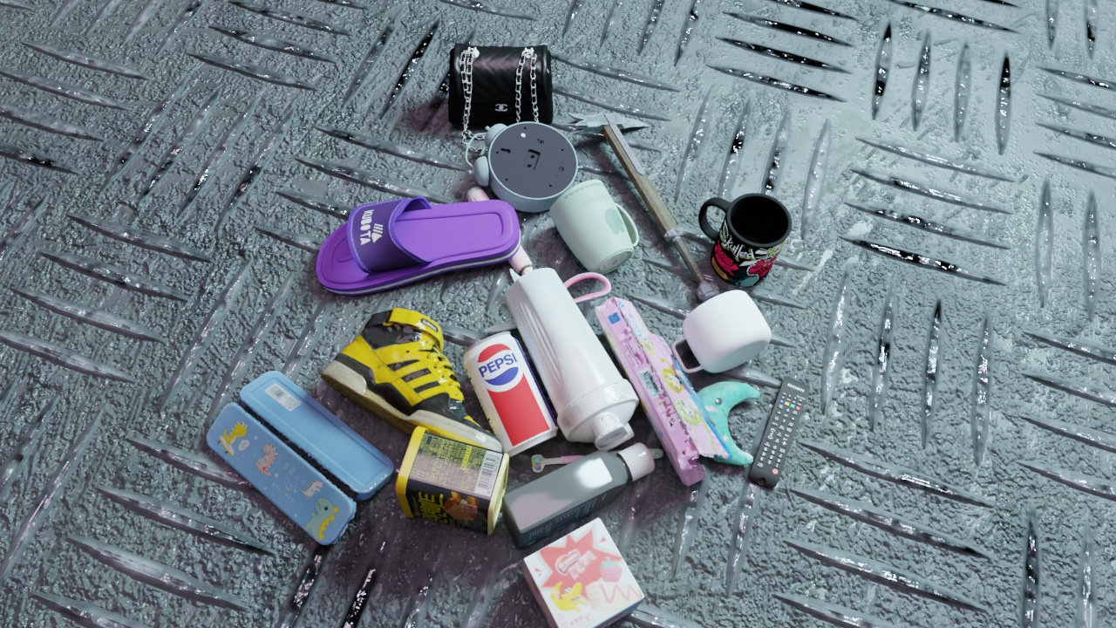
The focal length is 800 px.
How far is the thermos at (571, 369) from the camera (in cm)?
93.5
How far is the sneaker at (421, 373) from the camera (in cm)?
93.4
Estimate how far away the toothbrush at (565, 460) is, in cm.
93.7
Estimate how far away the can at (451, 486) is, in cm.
86.0
